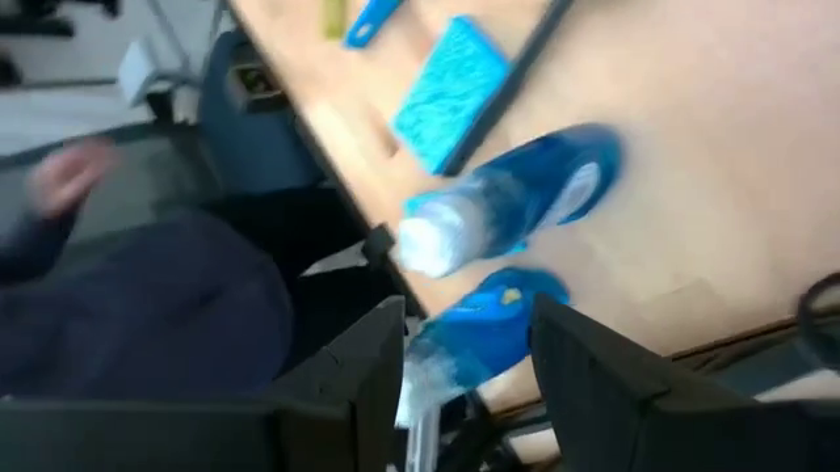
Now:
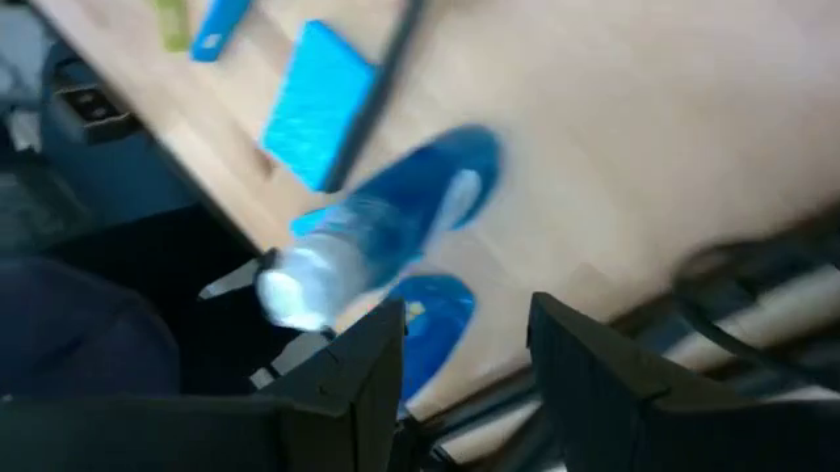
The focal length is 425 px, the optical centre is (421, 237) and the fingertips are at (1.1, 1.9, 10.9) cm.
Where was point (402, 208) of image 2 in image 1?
[526, 187]
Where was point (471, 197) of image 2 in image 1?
[587, 191]
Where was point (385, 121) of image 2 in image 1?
[510, 113]
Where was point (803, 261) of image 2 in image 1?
out of view
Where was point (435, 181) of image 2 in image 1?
[556, 169]
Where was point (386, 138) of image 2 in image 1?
[508, 130]
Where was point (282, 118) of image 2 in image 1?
[415, 103]
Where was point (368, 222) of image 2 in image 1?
[495, 192]
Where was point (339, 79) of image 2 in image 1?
[474, 70]
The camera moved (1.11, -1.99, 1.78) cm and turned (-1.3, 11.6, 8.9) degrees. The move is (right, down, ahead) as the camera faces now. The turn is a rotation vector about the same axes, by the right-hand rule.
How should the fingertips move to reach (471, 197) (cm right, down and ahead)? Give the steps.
Match in image 1: (587, 191)
Lens distortion: small
With the camera's turn undone = (587, 191) rotated by (1.3, -11.6, -8.9) degrees = (485, 167)
Shift in y = 167 − 197 = -30 px
Pixels from centre = 167 − 237 = -70 px
Depth = (focal length × move down − pixels from centre × move ahead) ÷ shift = (425 × (-1.99) − (-70) × 1.78) ÷ (-30) = (-845.75 − (-124.6)) ÷ (-30) = -721.15 ÷ (-30) = 24.0 cm
Right of the camera = (x − centre x) × depth ÷ focal length = (471 − 421) × 24.0 ÷ 425 = 2.8 cm
Down from the camera = (y − centre y) × depth ÷ focal length = (197 − 237) × 24.0 ÷ 425 = -2.3 cm
Offset = (right, down, depth) − fingertips = (2.8, -2.3, 24.0) − (1.1, 1.9, 10.9) = (1.7, -4.2, 13.1) cm
Would closing now pinch that exact spot? no
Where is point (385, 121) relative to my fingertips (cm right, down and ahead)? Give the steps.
Match in image 1: (510, 113)
Lens distortion: small
With the camera's turn undone = (510, 113) rotated by (1.3, -11.6, -8.9) degrees = (403, 99)
Shift in y = 99 − 121 = -22 px
Pixels from centre = 99 − 237 = -138 px
Depth = (focal length × move down − pixels from centre × move ahead) ÷ shift = (425 × (-1.99) − (-138) × 1.78) ÷ (-22) = (-845.75 − (-245.64)) ÷ (-22) = -600.11 ÷ (-22) = 27.3 cm
Right of the camera = (x − centre x) × depth ÷ focal length = (385 − 421) × 27.3 ÷ 425 = -2.3 cm
Down from the camera = (y − centre y) × depth ÷ focal length = (121 − 237) × 27.3 ÷ 425 = -7.5 cm
Offset = (right, down, depth) − fingertips = (-2.3, -7.5, 27.3) − (1.1, 1.9, 10.9) = (-3.4, -9.4, 16.4) cm
Would closing now pinch that exact spot? no
